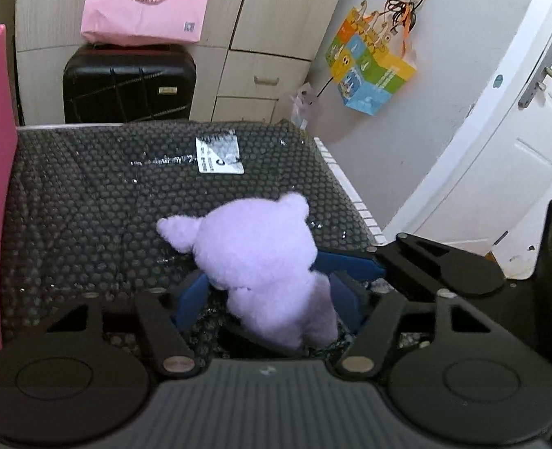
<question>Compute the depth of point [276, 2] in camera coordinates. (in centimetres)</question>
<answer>around 79.4 cm</answer>
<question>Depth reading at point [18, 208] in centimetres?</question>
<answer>around 16.5 cm</answer>
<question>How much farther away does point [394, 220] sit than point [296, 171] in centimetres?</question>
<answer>around 53.0 cm</answer>
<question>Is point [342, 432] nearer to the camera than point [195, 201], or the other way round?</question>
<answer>point [342, 432]</answer>
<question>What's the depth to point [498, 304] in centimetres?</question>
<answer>around 12.4 cm</answer>
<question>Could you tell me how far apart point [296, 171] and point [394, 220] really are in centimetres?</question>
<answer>around 61.8 cm</answer>
